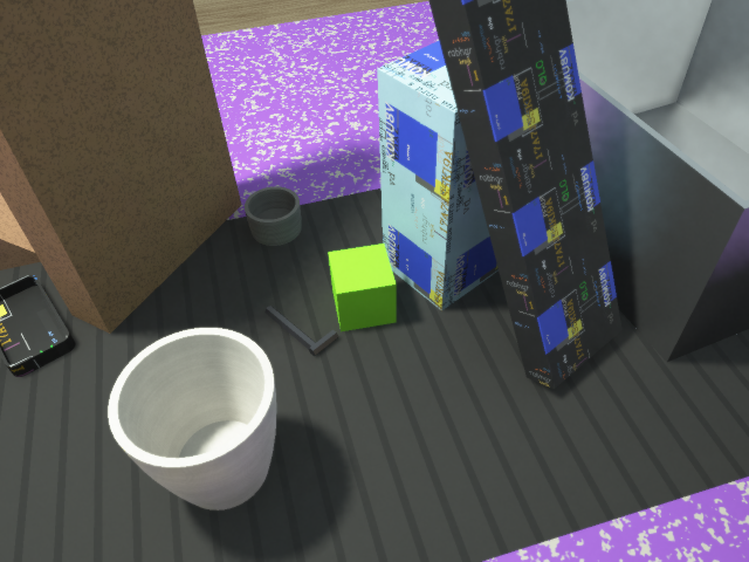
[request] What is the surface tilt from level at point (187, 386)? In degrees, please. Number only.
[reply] 80
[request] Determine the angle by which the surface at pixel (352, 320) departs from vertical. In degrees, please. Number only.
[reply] 0
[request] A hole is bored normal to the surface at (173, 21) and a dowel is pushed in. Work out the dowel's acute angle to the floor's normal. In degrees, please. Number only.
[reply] 90
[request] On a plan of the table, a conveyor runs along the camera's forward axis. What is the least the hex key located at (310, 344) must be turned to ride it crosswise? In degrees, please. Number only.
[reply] 45
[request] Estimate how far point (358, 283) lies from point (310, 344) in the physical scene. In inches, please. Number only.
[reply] 1.7
